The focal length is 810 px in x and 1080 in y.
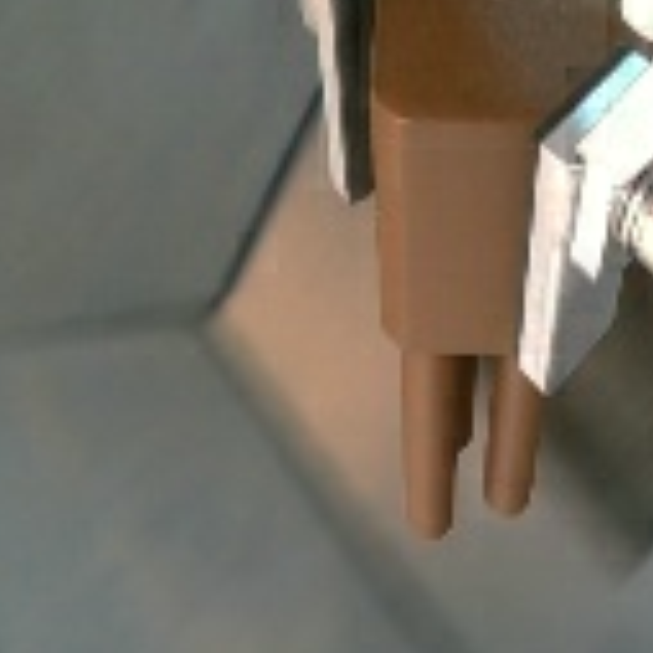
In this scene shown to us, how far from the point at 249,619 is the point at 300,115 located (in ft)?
0.774

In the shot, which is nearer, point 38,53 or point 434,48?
point 434,48

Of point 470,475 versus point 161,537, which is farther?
point 161,537

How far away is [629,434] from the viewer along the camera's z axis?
1.330ft

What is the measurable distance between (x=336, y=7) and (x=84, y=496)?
1.407 feet

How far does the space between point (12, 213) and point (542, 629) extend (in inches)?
14.93

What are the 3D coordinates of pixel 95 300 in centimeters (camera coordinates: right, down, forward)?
(-15.3, -1.2, 56.1)

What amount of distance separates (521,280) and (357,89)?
0.039 metres

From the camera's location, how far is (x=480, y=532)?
46.1cm

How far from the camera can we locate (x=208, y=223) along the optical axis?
0.544m

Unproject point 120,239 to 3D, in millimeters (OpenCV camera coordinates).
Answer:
(-132, -42, 546)

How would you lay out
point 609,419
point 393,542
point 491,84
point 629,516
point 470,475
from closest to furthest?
1. point 491,84
2. point 629,516
3. point 609,419
4. point 470,475
5. point 393,542

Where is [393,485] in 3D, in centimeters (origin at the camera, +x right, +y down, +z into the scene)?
(4.2, 7.4, 49.4)

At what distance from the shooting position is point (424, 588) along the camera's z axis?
48.3 centimetres

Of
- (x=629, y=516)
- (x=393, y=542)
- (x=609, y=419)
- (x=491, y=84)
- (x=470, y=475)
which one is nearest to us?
(x=491, y=84)

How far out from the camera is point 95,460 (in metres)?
0.528

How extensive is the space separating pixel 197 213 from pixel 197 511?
145 mm

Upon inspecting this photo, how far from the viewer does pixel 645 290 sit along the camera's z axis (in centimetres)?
39.9

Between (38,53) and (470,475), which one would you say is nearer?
(470,475)

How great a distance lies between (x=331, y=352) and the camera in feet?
1.703

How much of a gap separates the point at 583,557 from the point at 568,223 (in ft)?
1.161

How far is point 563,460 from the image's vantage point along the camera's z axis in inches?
15.74

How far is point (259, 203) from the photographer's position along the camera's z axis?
0.540m
